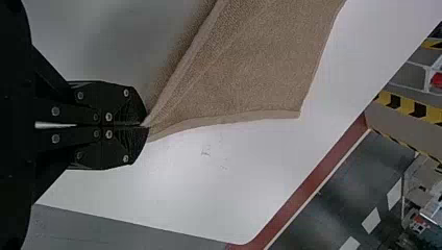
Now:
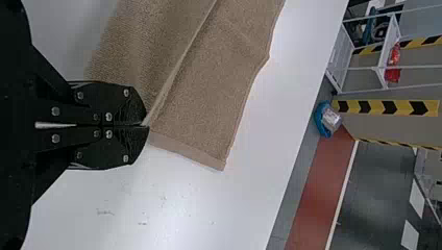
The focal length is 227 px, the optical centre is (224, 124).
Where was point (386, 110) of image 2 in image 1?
[414, 112]
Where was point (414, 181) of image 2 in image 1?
[400, 179]
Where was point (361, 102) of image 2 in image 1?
[393, 96]
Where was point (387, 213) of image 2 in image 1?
[363, 197]
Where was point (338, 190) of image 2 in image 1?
[331, 166]
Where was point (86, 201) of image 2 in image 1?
[198, 144]
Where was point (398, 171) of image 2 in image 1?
[392, 167]
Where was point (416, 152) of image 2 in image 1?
[416, 156]
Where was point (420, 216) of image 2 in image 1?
[389, 208]
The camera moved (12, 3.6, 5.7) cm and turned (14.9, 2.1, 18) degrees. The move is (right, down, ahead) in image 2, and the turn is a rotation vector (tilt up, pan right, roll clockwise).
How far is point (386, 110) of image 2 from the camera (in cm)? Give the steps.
Match in image 1: (414, 112)
Lens distortion: small
Corrected for the turn = (414, 112) rotated by (-14.9, -2.1, -18) degrees = (395, 115)
Shift in x = 395 - 386 = 9 px, too small to triangulate
Estimated depth ≈ 192.2 cm
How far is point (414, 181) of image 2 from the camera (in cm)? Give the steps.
Match in image 1: (400, 179)
Lens distortion: small
Corrected for the turn = (400, 179) rotated by (-14.9, -2.1, -18) degrees = (416, 182)
Shift in x = 416 - 414 = 2 px, too small to triangulate
Estimated depth ≈ 533.9 cm
